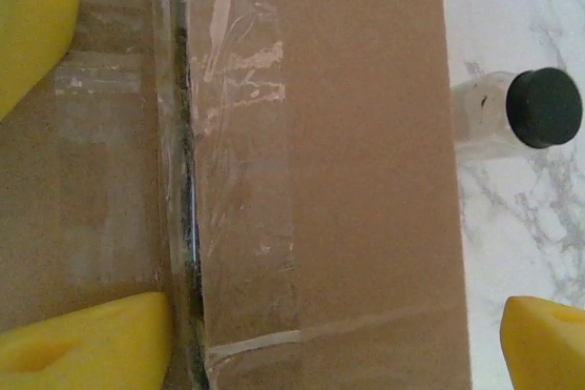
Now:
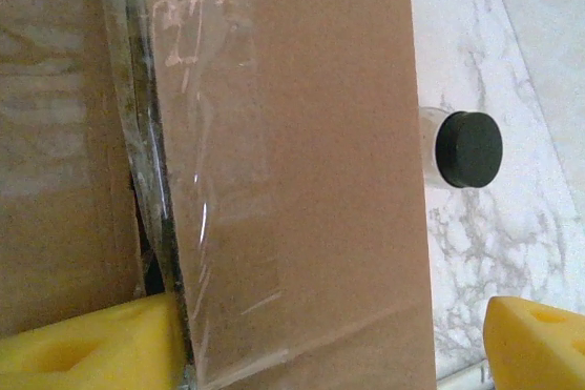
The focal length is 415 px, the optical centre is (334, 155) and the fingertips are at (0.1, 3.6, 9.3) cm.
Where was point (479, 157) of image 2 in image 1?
[555, 109]
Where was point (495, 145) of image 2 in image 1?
[572, 98]
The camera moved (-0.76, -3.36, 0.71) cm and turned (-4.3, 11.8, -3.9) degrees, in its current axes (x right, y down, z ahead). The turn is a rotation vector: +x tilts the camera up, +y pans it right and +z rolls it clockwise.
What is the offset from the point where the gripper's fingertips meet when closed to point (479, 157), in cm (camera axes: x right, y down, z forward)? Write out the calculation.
Same point in image 1: (555, 109)
Lens distortion: small
Without the rotation = (555, 109) rotated by (4.3, -11.8, 3.9) degrees = (460, 94)
Disparity in y = 94 - 157 = -63 px
Pixels from centre = 94 - 155 = -61 px
Depth = (focal length * move down - pixels from centre * move ahead) / disparity = (415 * (-3.36) - (-61) * 0.71) / (-63) = (-1394.4 - (-43.31)) / (-63) = -1351.09 / (-63) = 21.4 cm
Right of the camera = (x - centre x) * depth / focal length = (479 - 334) * 21.4 / 415 = 7.5 cm
Down from the camera = (y - centre y) * depth / focal length = (157 - 155) * 21.4 / 415 = 0.1 cm
Offset = (right, down, depth) - fingertips = (7.5, 0.1, 21.4) - (0.1, 3.6, 9.3) = (7.4, -3.5, 12.1) cm
Between the fingers? no
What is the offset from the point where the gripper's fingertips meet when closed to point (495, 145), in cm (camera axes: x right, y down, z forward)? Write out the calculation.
Same point in image 1: (572, 98)
Lens distortion: small
Without the rotation = (572, 98) rotated by (4.3, -11.8, 3.9) degrees = (475, 85)
Disparity in y = 85 - 145 = -60 px
Pixels from centre = 85 - 155 = -70 px
Depth = (focal length * move down - pixels from centre * move ahead) / disparity = (415 * (-3.36) - (-70) * 0.71) / (-60) = (-1394.4 - (-49.7)) / (-60) = -1344.7 / (-60) = 22.4 cm
Right of the camera = (x - centre x) * depth / focal length = (495 - 334) * 22.4 / 415 = 8.7 cm
Down from the camera = (y - centre y) * depth / focal length = (145 - 155) * 22.4 / 415 = -0.5 cm
Offset = (right, down, depth) - fingertips = (8.7, -0.5, 22.4) - (0.1, 3.6, 9.3) = (8.6, -4.1, 13.1) cm
Between the fingers? no
